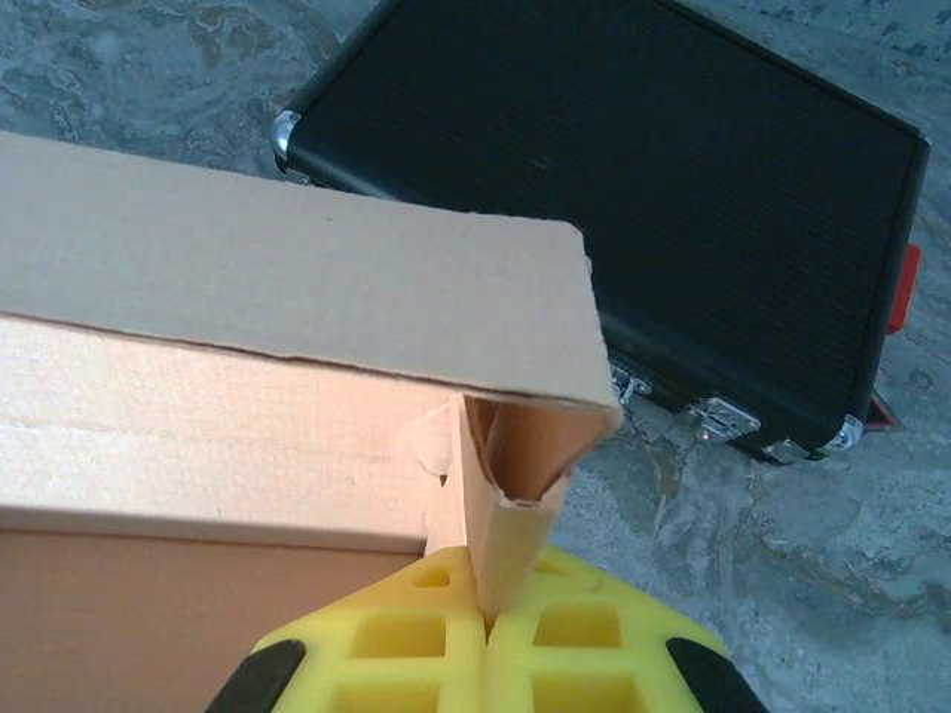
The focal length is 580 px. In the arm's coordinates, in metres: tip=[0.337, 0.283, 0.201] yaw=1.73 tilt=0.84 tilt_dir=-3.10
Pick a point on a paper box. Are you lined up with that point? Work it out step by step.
Paper box: pixel (268, 282)
Going straight down, the gripper lands at: (484, 576)
Gap right in the image ≈ -0.029 m
Gap up in the image ≈ 0.028 m
Image right, in the arm's axes = (cos(yaw), sin(yaw)) = (cos(1.73), sin(1.73)) = (-0.159, 0.987)
Image up, in the arm's axes = (-sin(yaw), cos(yaw)) = (-0.987, -0.159)
Move = gap right × image right + gap up × image up = -0.029 × (-0.159, 0.987) + 0.028 × (-0.987, -0.159) = (-0.023, -0.033) m
Target = tip + move = (0.337, 0.283) + (-0.023, -0.033) = (0.314, 0.250) m
Length of the move = √((-0.023)² + (-0.033)²) = 0.040 m
Lined up (within 0.02 m)? 0.040 ≥ 0.02, so no
